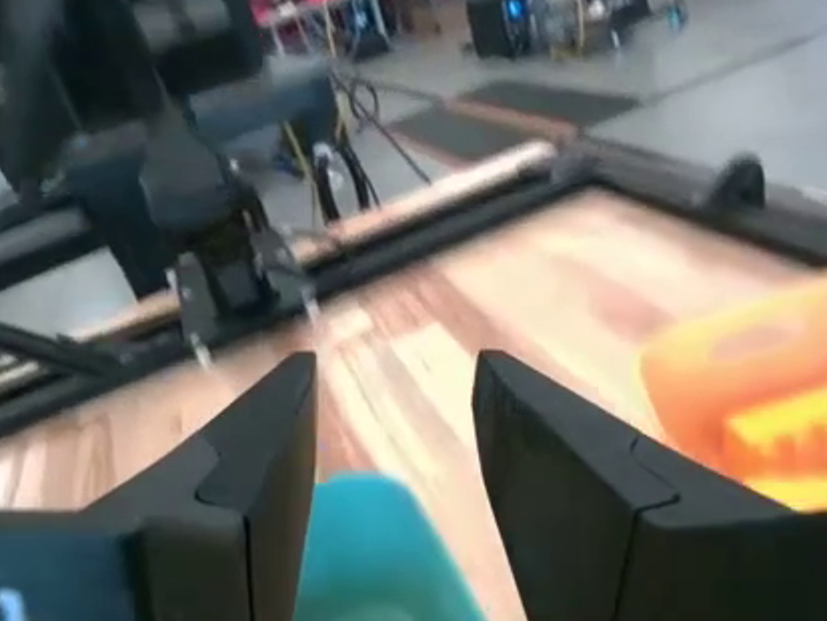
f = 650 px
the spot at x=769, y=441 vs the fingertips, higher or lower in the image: lower
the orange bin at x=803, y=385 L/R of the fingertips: right
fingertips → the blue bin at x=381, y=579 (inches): 8.9
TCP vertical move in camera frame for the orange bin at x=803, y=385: down
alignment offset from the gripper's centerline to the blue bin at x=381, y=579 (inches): right by 0.4, down by 7.2
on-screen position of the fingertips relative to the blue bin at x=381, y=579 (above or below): above
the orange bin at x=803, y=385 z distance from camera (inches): 12.4
